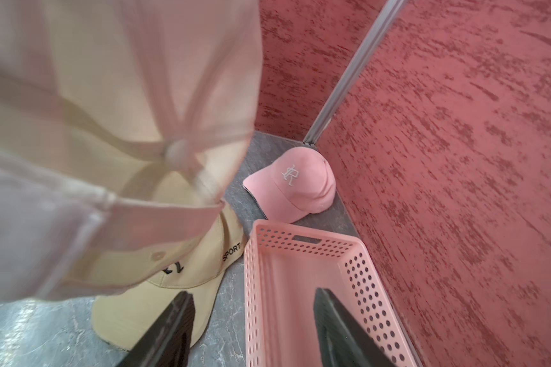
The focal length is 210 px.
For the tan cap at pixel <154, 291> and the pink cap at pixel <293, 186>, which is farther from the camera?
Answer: The pink cap.
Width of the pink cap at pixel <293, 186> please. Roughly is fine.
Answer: 16 centimetres.
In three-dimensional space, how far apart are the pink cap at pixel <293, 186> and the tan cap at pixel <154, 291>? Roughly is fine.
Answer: 35 centimetres.
